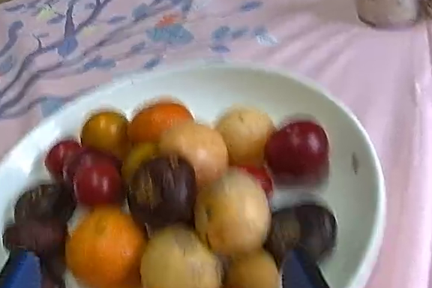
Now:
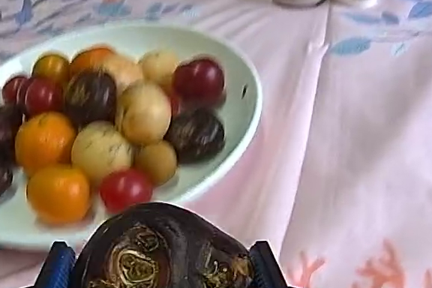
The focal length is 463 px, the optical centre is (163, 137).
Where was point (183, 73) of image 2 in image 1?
[277, 144]
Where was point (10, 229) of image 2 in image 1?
out of view
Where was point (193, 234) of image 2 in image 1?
moved
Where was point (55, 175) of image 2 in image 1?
out of view
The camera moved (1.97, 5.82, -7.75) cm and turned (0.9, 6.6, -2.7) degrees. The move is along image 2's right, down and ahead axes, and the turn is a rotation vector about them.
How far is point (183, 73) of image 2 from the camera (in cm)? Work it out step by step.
Same point in image 1: (277, 144)
Lens distortion: small
Without the rotation = (277, 144) rotated by (-0.9, -6.6, 2.7) degrees = (221, 155)
Disparity in y = 155 − 73 = 82 px
Pixels from centre = 155 − 137 = 18 px
Depth = (focal length × move down − pixels from centre × move ahead) ÷ disparity = (463 × 5.82 − 18 × (-7.75)) ÷ 82 = (2694.66 − (-139.5)) ÷ 82 = 2834.16 ÷ 82 = 34.6 cm
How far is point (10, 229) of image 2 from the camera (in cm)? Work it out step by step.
Same point in image 1: out of view, so can't triangulate
Estimated depth ≈ 28.7 cm
